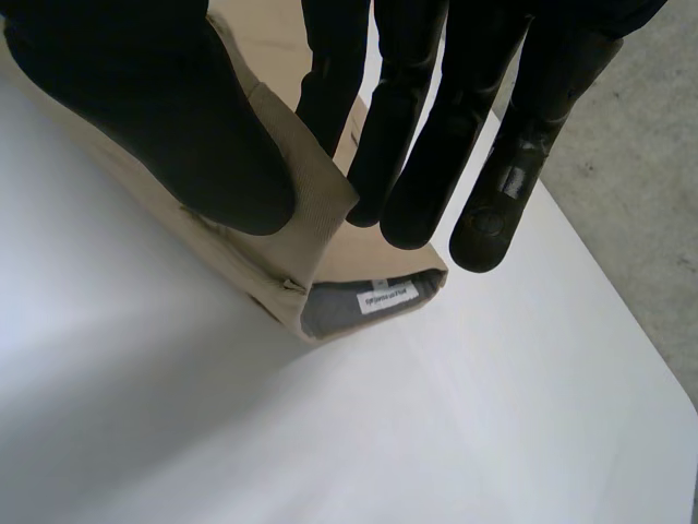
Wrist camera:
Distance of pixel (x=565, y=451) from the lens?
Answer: Maybe 433mm.
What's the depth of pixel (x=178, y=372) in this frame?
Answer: Roughly 244mm from the viewpoint.
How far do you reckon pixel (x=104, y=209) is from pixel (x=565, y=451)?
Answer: That's roughly 468mm.
